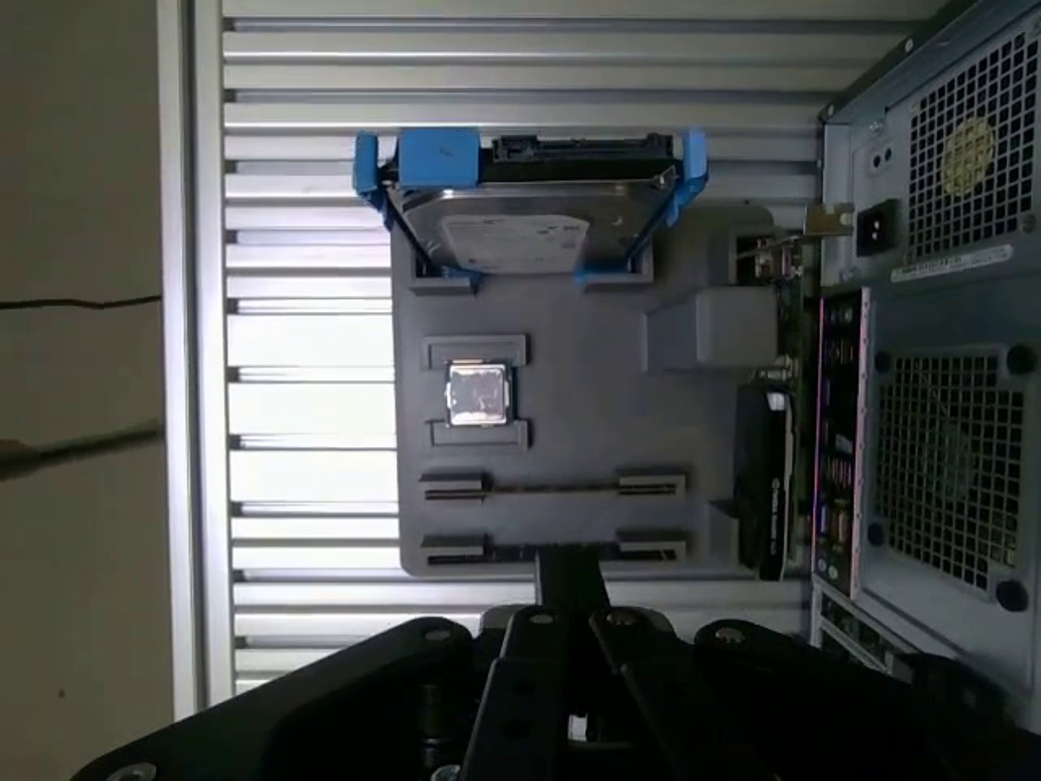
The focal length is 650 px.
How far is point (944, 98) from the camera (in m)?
0.277
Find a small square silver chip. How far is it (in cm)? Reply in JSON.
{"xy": [479, 394], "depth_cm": 35.1}
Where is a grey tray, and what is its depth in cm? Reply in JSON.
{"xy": [649, 423], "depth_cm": 36.4}
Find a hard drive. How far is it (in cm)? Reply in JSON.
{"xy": [531, 230], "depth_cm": 26.1}
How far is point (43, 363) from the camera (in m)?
1.158
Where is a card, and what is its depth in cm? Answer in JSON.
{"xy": [762, 472], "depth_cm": 30.0}
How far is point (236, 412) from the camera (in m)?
0.370
